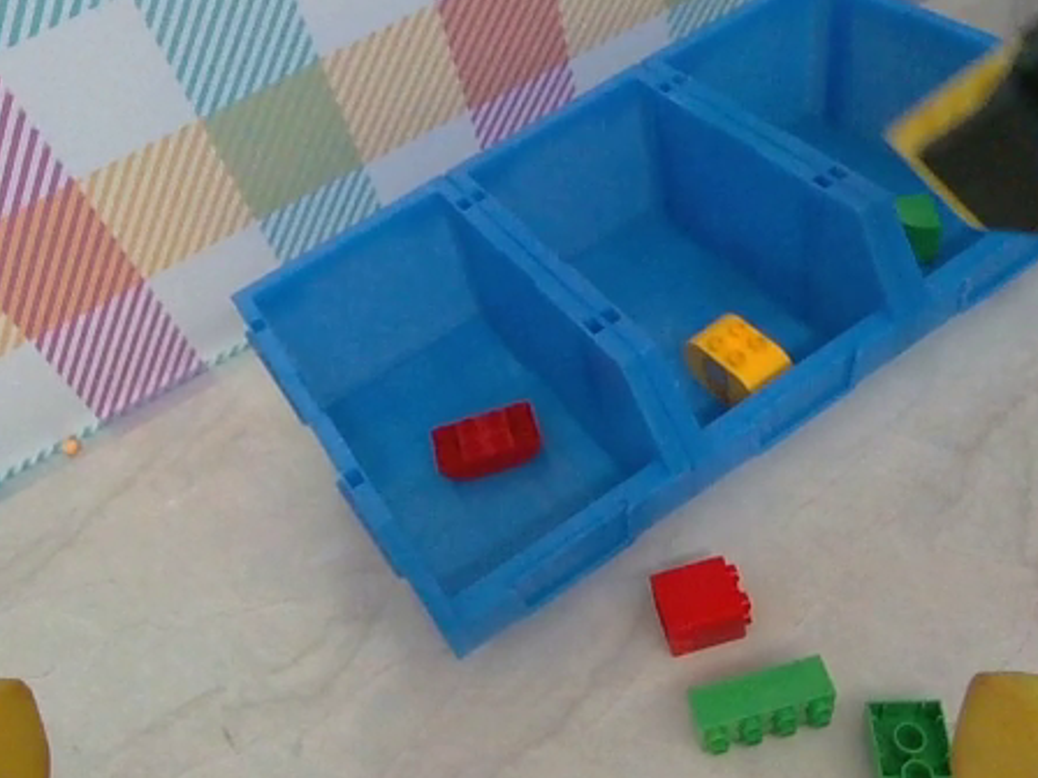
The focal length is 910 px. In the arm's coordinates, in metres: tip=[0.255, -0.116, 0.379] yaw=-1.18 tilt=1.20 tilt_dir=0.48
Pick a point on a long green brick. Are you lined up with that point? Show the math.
Long green brick: at (793, 693)
Going straight down, the gripper lands: below the image
Error right in the image ~ 0.066 m
Error up in the image ~ 0.134 m
Image right, in the arm's axes = (cos(yaw), sin(yaw)) = (cos(-1.18), sin(-1.18)) = (0.381, -0.925)
Image up, in the arm's axes = (-sin(yaw), cos(yaw)) = (0.925, 0.381)
Move = error right * image right + error up * image up = 0.066 * (0.381, -0.925) + 0.134 * (0.925, 0.381) = (0.149, -0.010) m
Target = tip + move = (0.255, -0.116) + (0.149, -0.010) = (0.404, -0.126) m
Length of the move = sqrt(0.149**2 + (-0.010)**2) = 0.149 m
Lined up (within 0.02 m)? 0.149 >= 0.02, so no
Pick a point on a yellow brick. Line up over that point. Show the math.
Yellow brick: at (731, 357)
Going straight down, the gripper lands: below the image
Error right in the image ~ 0.072 m
Error up in the image ~ 0.322 m
Image right, in the arm's axes = (cos(yaw), sin(yaw)) = (cos(-1.18), sin(-1.18)) = (0.381, -0.925)
Image up, in the arm's axes = (-sin(yaw), cos(yaw)) = (0.925, 0.381)
Move = error right * image right + error up * image up = 0.072 * (0.381, -0.925) + 0.322 * (0.925, 0.381) = (0.325, 0.056) m
Target = tip + move = (0.255, -0.116) + (0.325, 0.056) = (0.580, -0.060) m
Length of the move = sqrt(0.325**2 + 0.056**2) = 0.330 m
Lined up before the move (within 0.02 m)? 0.330 >= 0.02, so no
